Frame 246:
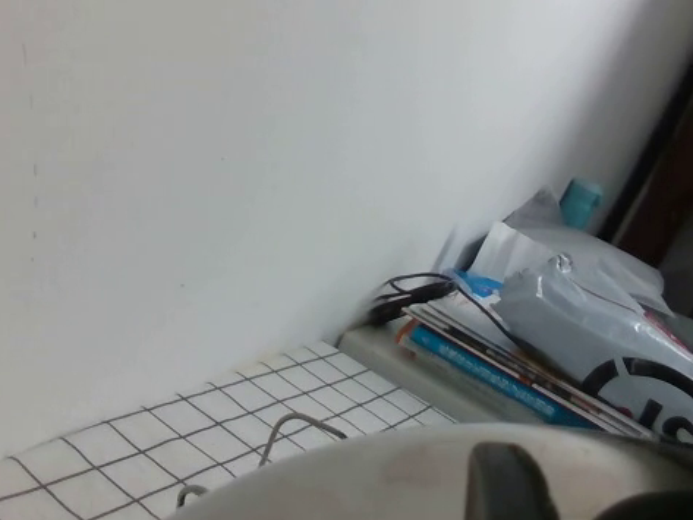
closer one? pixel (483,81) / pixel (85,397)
pixel (85,397)
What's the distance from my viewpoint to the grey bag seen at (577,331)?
978 mm
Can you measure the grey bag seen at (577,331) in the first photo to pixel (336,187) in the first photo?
354 mm
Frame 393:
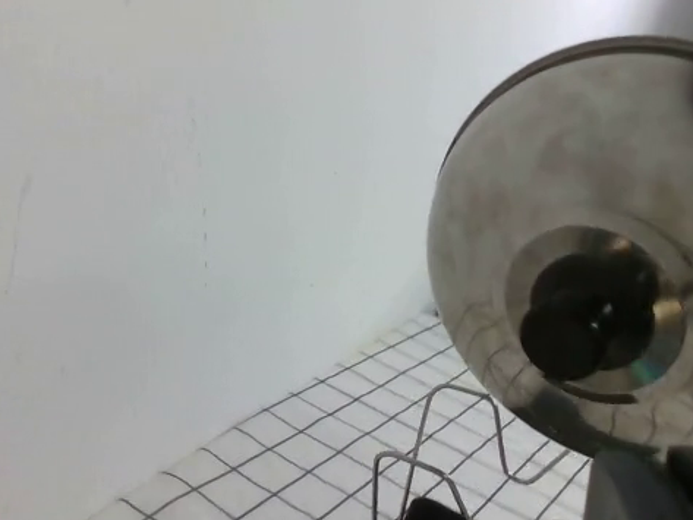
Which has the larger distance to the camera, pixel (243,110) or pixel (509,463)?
pixel (509,463)
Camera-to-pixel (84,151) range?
448 mm
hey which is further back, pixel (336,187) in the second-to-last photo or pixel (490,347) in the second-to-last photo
pixel (490,347) in the second-to-last photo
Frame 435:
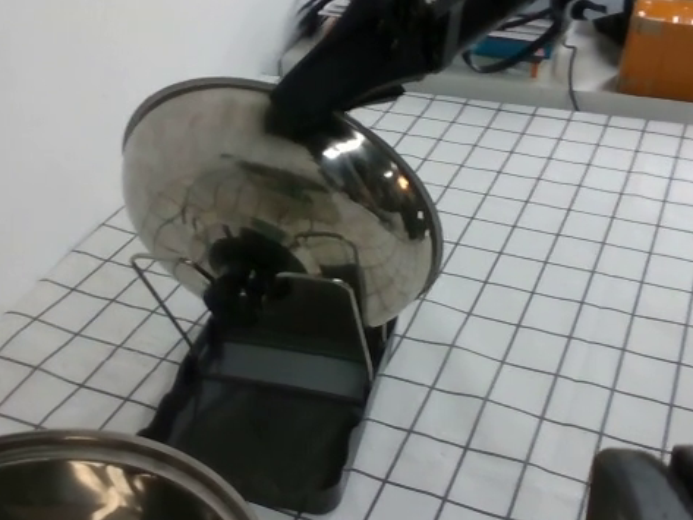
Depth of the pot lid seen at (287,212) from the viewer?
504 mm
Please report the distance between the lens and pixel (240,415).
592 mm
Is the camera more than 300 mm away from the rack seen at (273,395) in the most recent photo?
yes
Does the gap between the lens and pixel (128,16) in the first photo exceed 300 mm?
yes
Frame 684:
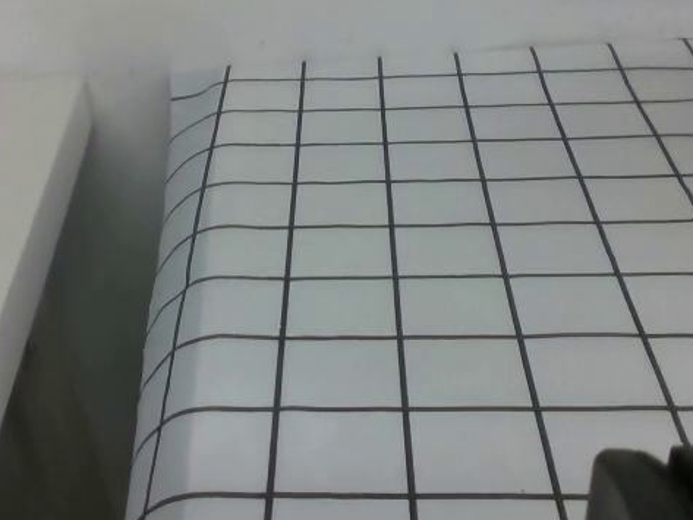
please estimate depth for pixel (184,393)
353 mm
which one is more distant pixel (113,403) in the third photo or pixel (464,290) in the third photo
pixel (464,290) in the third photo
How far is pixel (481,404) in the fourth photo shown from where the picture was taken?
341 mm
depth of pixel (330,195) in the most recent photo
453 mm
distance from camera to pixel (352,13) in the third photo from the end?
624 mm
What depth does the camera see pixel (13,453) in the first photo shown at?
576 mm
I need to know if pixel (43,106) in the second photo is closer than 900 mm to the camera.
yes
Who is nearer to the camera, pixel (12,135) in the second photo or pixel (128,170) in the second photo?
pixel (12,135) in the second photo
